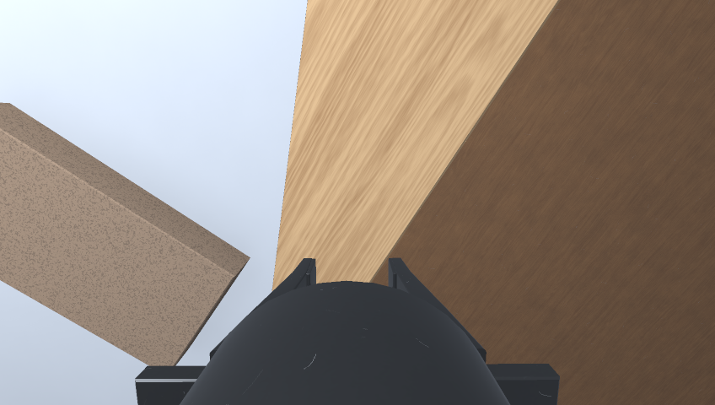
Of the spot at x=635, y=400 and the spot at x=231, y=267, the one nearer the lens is the spot at x=231, y=267.
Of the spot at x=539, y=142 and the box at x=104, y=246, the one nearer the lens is the box at x=104, y=246.
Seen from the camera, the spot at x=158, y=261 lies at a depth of 23.0 cm.
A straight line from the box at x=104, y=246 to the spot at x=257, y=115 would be 13.5 cm long.
